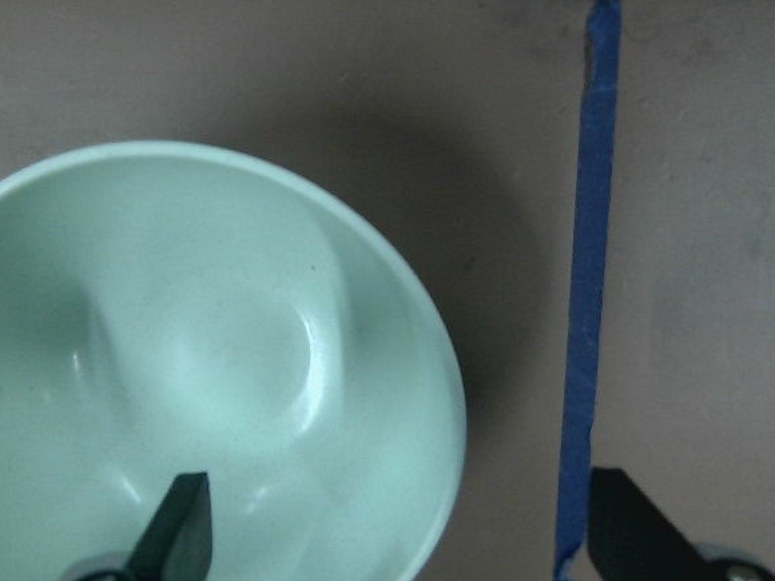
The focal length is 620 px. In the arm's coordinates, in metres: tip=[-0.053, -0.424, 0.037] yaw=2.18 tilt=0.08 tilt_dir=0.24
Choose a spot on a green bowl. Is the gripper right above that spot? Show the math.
Green bowl: pixel (147, 311)
Where the gripper would land: (397, 489)
Gap right in the image ≈ -0.075 m
Gap up in the image ≈ 0.040 m
Image right, in the arm's axes = (cos(yaw), sin(yaw)) = (cos(2.18), sin(2.18)) = (-0.572, 0.820)
Image up, in the arm's axes = (-sin(yaw), cos(yaw)) = (-0.820, -0.572)
Move = gap right × image right + gap up × image up = -0.075 × (-0.572, 0.820) + 0.040 × (-0.820, -0.572) = (0.010, -0.084) m
New position = tip + move = (-0.053, -0.424) + (0.010, -0.084) = (-0.043, -0.508) m
Length of the move = √(0.010² + (-0.084)²) = 0.085 m
Lined up (within 0.02 m)? 0.085 ≥ 0.02, so no
